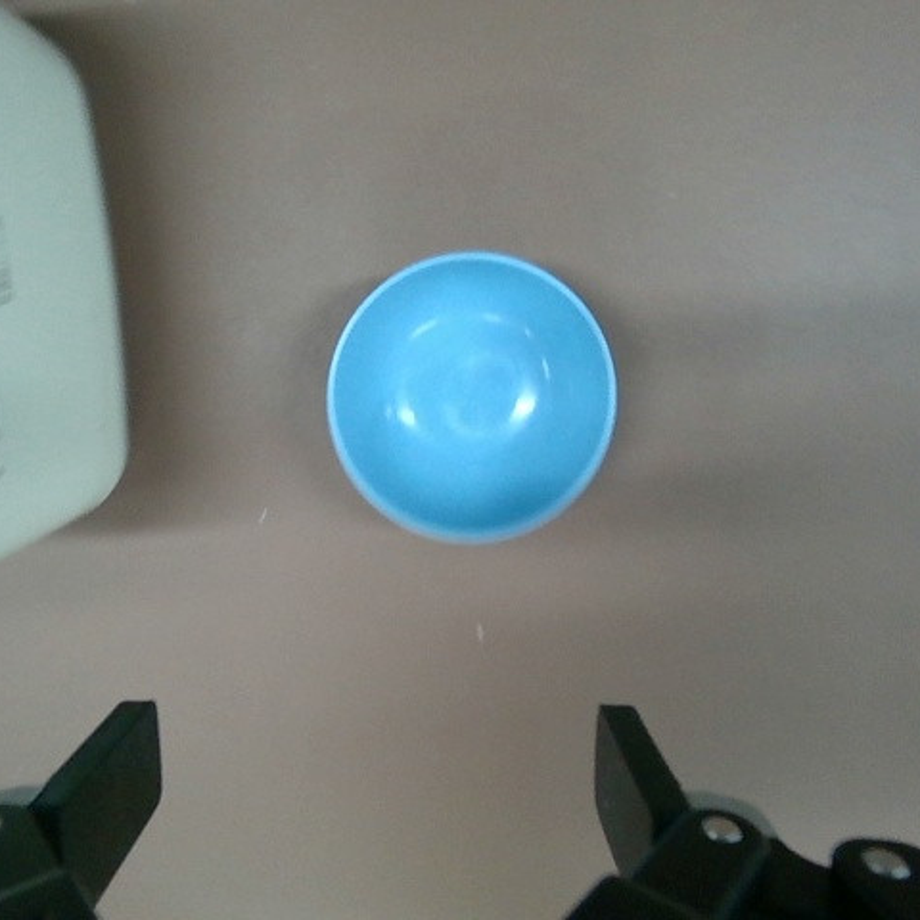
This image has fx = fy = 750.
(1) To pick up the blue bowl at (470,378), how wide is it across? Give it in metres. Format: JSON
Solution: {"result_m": 0.135}
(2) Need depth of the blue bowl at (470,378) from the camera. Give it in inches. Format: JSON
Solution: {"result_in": 14.9}
